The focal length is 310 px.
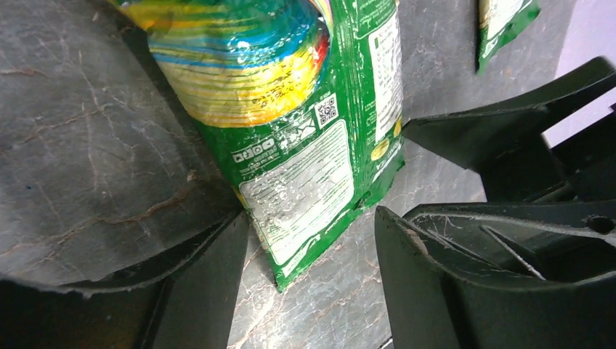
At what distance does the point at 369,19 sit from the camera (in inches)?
5.16

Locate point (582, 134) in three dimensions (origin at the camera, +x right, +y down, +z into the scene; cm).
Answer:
(16.9, -2.5, 19.6)

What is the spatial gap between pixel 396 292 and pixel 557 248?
0.362 feet

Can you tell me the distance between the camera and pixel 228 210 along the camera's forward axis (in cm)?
14.5

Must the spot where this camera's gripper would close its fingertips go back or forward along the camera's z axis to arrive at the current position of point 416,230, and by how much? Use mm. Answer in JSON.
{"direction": "back", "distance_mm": 39}

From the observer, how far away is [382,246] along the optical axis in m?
0.128

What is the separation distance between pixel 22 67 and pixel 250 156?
0.070m

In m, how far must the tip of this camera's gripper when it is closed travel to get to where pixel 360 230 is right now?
0.090

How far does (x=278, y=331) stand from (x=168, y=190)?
0.395ft

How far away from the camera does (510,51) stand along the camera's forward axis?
347 mm

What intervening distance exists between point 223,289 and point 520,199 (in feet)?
0.629

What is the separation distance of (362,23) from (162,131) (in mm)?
90

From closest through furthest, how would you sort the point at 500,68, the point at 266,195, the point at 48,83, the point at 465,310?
the point at 465,310, the point at 48,83, the point at 266,195, the point at 500,68

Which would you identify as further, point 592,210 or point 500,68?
point 500,68

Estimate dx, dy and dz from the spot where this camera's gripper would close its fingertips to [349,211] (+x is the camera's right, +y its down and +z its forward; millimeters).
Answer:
(24, 3, 41)

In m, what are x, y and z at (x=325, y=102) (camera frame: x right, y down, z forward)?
(0.005, -0.030, 0.130)

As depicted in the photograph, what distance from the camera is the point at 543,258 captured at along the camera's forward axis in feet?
0.544

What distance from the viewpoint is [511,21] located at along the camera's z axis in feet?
0.985

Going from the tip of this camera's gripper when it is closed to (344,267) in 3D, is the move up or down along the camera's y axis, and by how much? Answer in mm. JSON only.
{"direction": "down", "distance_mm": 48}

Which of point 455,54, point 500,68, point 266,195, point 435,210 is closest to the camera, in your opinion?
point 266,195

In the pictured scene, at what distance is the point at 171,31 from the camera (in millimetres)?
91

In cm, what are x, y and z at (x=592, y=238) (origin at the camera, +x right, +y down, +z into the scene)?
(13.4, 3.0, 14.9)

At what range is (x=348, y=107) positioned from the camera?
0.143m

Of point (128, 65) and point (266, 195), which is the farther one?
point (266, 195)

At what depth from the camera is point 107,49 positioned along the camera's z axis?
0.098 meters

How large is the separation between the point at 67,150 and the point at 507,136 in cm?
23.3
